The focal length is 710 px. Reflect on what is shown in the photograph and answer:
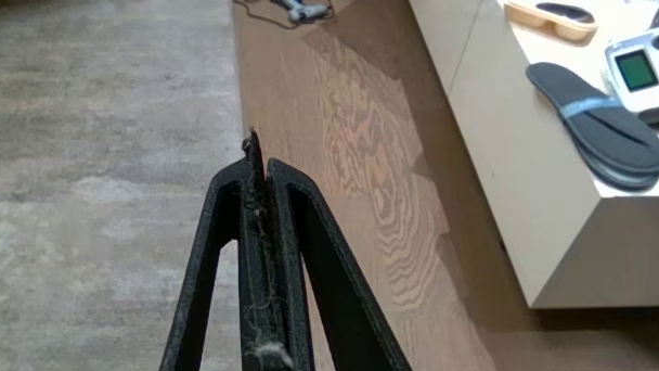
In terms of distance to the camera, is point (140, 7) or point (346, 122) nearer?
point (346, 122)

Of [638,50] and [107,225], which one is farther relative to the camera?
[107,225]

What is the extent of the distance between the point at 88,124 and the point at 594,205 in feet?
3.539

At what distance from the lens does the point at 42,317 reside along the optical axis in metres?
1.222

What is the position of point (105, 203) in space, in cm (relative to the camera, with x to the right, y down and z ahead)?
(-47.8, 3.8, 143.3)

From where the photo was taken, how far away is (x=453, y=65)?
1.638m

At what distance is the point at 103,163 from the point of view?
4.951ft

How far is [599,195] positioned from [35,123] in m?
1.183

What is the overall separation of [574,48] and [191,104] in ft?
2.756

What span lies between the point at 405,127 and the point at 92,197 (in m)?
0.766

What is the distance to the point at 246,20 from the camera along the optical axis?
6.441 ft

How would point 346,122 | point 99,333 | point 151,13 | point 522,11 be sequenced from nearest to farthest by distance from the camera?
point 99,333 < point 522,11 < point 346,122 < point 151,13

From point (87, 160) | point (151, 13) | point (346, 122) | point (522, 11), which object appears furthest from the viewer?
point (151, 13)

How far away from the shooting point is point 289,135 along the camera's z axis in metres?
1.668

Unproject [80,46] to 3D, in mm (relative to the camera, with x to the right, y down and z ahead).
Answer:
(-658, -369, 1777)

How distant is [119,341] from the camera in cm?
122.0

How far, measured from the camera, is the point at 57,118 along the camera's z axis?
1.584 m

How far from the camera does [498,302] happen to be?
1425 millimetres

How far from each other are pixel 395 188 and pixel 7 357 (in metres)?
0.889

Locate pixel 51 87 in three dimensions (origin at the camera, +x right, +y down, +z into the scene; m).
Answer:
(-0.691, -0.246, 1.656)

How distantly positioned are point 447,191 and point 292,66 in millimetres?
532

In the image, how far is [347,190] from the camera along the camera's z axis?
157.3 centimetres
